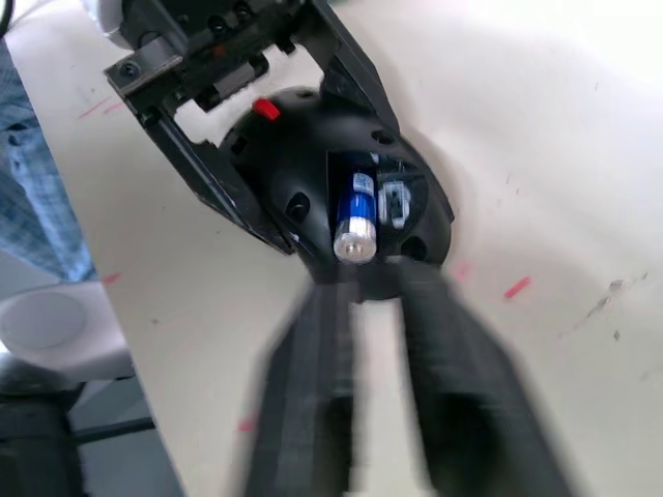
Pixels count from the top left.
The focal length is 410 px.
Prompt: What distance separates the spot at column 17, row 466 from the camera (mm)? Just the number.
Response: 255

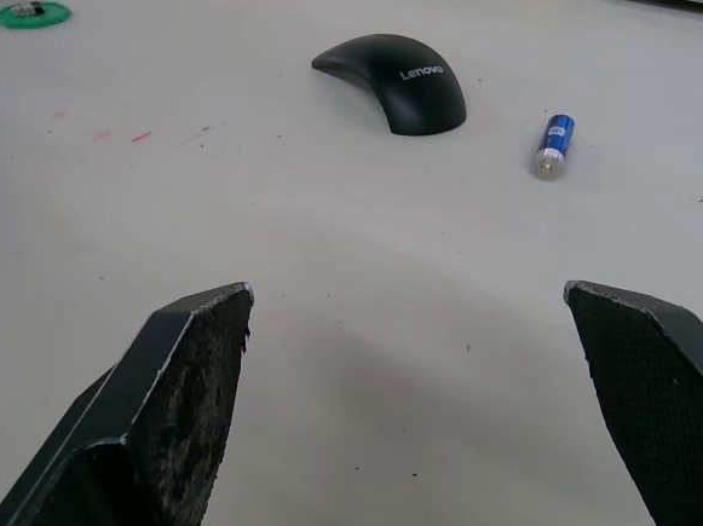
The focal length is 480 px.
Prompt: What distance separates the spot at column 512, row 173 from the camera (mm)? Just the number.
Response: 230

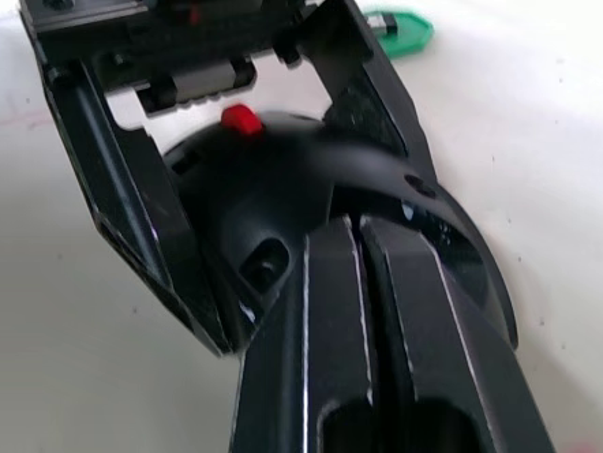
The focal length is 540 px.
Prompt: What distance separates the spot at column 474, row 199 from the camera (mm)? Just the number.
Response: 146

